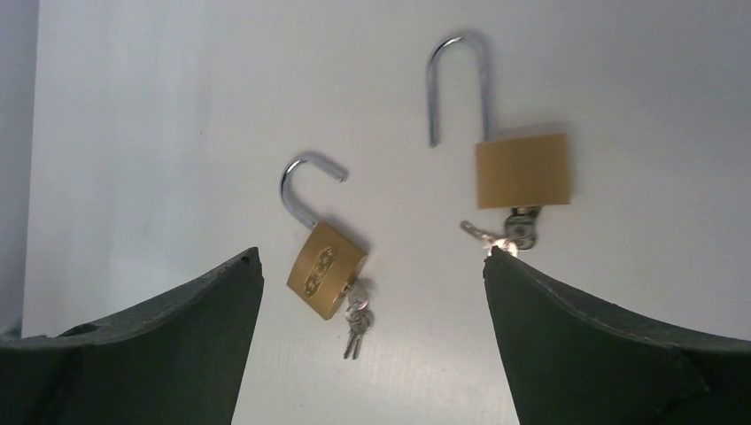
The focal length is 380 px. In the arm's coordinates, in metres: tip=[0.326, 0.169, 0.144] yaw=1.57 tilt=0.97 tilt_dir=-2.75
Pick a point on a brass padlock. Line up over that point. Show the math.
Brass padlock: pixel (329, 261)
Where the gripper would land: (471, 231)
Gap right in the image ≈ -0.113 m
Gap up in the image ≈ -0.028 m
Image right, in the arm's axes = (cos(yaw), sin(yaw)) = (cos(1.57), sin(1.57)) = (0.001, 1.000)
Image up, in the arm's axes = (-sin(yaw), cos(yaw)) = (-1.000, 0.001)
Move = gap right × image right + gap up × image up = -0.113 × (0.001, 1.000) + (-0.028) × (-1.000, 0.001) = (0.028, -0.113) m
Target = tip + move = (0.326, 0.169) + (0.028, -0.113) = (0.354, 0.056) m
Distance to move = √(0.028² + (-0.113)²) = 0.116 m
Lined up before the move (within 0.02 m)? 0.116 ≥ 0.02, so no
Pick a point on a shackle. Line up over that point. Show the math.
Shackle: pixel (301, 212)
Where the gripper would land: (471, 231)
Gap right in the image ≈ -0.154 m
Gap up in the image ≈ 0.011 m
Image right, in the arm's axes = (cos(yaw), sin(yaw)) = (cos(1.57), sin(1.57)) = (0.001, 1.000)
Image up, in the arm's axes = (-sin(yaw), cos(yaw)) = (-1.000, 0.001)
Move = gap right × image right + gap up × image up = -0.154 × (0.001, 1.000) + 0.011 × (-1.000, 0.001) = (-0.011, -0.154) m
Target = tip + move = (0.326, 0.169) + (-0.011, -0.154) = (0.315, 0.015) m
Distance to move = √((-0.011)² + (-0.154)²) = 0.154 m
Lined up before the move (within 0.02 m)? 0.154 ≥ 0.02, so no
